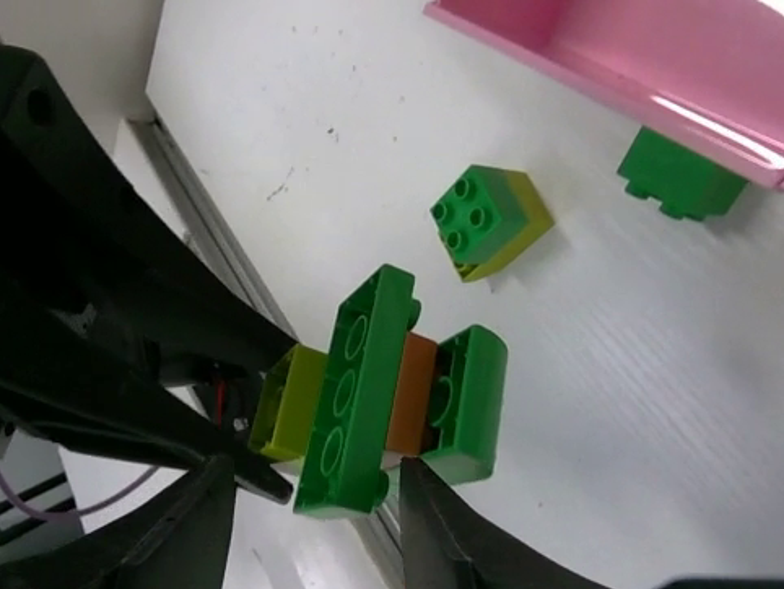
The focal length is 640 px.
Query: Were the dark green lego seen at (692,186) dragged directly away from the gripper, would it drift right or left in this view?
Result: right
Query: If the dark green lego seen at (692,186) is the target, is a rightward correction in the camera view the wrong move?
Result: no
